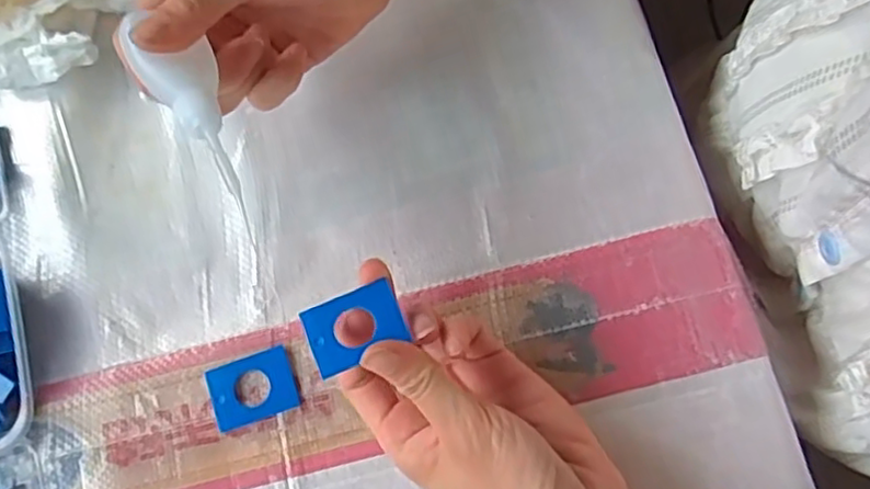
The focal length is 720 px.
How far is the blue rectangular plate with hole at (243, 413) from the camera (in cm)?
35.5
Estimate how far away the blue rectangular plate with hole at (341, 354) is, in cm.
30.7
